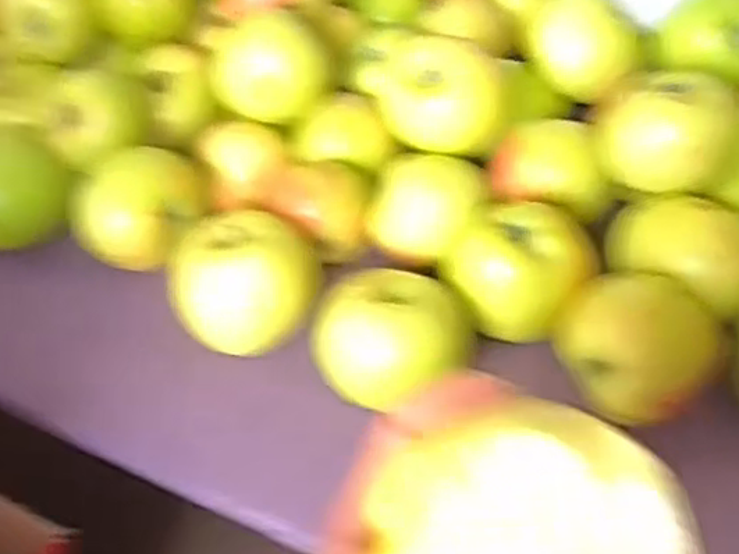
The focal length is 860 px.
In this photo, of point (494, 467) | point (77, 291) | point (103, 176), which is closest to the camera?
point (494, 467)

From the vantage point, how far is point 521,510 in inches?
6.37

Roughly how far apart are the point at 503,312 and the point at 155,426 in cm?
18.0

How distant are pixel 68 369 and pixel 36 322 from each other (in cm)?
4.6

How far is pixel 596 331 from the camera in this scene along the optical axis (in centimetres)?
40.6

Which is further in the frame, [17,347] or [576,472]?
[17,347]

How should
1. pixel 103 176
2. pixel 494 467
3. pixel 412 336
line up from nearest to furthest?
pixel 494 467 → pixel 412 336 → pixel 103 176

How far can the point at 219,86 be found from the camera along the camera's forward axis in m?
0.48

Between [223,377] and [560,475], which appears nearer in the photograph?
[560,475]

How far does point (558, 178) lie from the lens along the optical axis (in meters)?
0.46

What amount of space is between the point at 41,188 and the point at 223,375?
0.15m

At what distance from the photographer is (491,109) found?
46.4cm

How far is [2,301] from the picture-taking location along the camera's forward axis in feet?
1.58

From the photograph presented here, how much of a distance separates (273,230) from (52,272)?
174 mm

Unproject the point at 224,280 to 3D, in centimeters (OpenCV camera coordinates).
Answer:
(-7.0, 0.2, 41.1)

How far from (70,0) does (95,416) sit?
0.26 meters

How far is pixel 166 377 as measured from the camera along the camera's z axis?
1.486 feet

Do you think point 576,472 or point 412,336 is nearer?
point 576,472

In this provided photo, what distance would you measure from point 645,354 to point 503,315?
0.206 ft

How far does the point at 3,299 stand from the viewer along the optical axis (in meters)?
0.48

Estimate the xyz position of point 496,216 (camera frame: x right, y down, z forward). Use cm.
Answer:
(6.0, -3.0, 42.7)

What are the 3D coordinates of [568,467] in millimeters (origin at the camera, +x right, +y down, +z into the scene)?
(35, 34, 164)

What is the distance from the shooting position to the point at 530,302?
1.351ft
